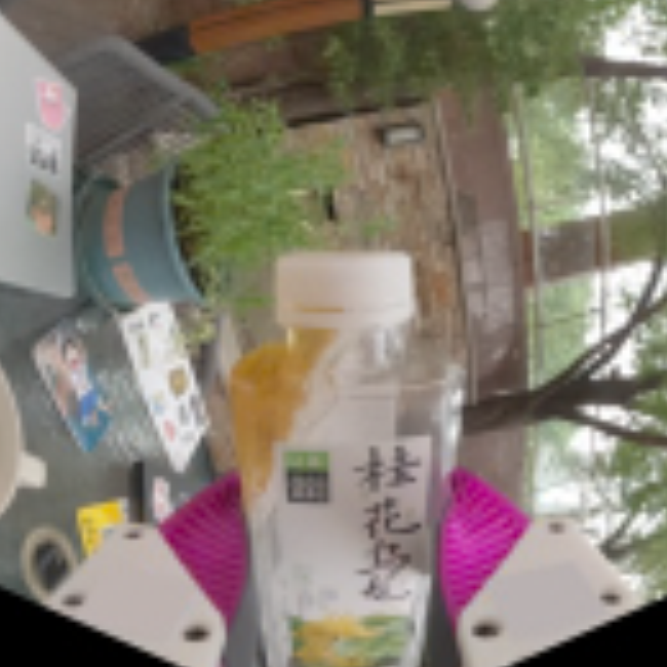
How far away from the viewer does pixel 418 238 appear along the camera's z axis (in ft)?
10.828

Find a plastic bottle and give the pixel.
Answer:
[330, 459]

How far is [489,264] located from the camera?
347.3 centimetres

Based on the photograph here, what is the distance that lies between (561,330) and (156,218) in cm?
409.7

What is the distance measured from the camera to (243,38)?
1.973 m

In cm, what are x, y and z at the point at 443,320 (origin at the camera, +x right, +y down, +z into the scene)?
(89.8, -9.5, 358.9)

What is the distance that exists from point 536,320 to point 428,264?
3.965 feet

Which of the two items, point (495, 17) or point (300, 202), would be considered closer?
point (300, 202)

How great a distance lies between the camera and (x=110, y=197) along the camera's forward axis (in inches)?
15.74

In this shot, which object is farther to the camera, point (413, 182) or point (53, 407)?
point (413, 182)

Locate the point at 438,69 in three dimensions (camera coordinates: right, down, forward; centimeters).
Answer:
(62.8, -156.7, 229.4)

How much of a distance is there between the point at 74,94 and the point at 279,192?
0.821ft

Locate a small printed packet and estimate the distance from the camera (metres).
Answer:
(156,371), 0.531 metres

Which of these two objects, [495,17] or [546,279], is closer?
[495,17]

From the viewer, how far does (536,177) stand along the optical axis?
10.285ft

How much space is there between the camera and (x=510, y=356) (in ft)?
12.640

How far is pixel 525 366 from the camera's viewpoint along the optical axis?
3914 mm

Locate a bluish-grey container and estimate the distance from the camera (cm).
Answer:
(130, 233), 38.2 cm

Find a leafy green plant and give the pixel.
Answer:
(259,192)

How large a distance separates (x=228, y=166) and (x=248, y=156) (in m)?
0.021

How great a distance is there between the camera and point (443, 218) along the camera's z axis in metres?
3.244
